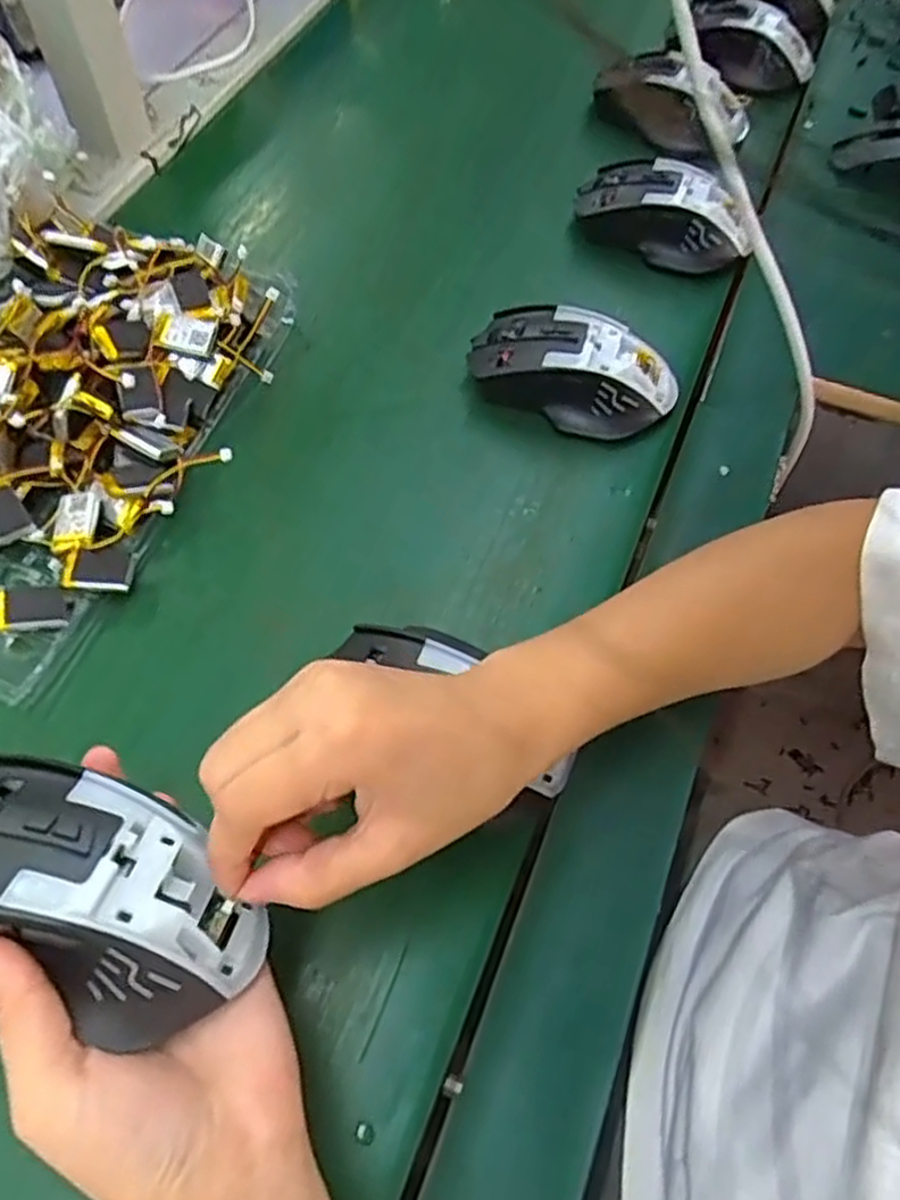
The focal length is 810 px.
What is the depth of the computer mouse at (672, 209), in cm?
50.2
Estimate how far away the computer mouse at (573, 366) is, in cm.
44.4
